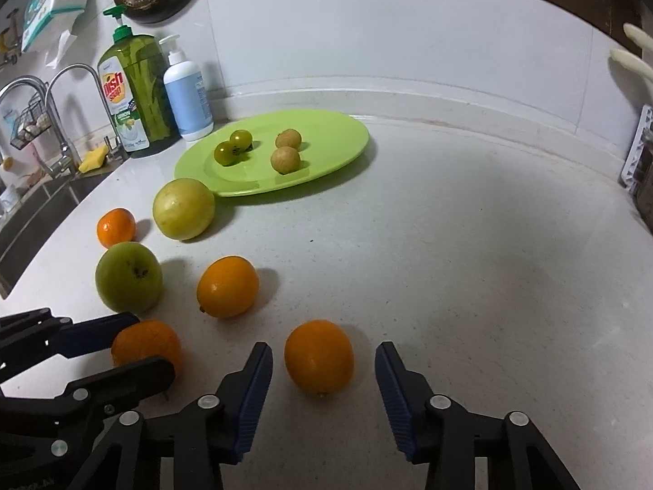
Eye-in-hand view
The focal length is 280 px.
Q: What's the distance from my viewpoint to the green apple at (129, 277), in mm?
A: approx. 142 millimeters
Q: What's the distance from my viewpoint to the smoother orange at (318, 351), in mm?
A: approx. 115 millimeters
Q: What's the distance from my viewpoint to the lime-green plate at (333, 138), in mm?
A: approx. 293 millimeters
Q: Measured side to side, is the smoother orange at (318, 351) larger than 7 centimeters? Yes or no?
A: no
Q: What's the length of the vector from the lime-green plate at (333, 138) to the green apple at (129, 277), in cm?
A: approx. 25.4 centimeters
